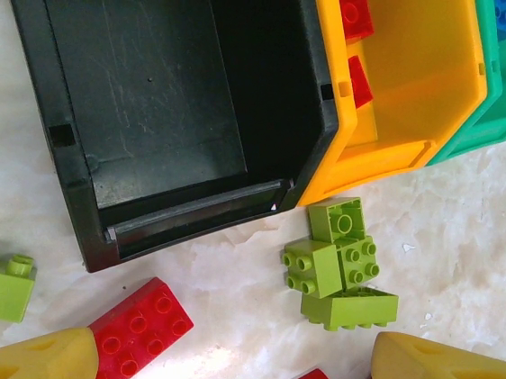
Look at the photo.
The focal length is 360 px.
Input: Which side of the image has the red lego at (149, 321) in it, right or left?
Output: Left.
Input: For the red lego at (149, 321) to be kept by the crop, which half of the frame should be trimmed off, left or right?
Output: Right.
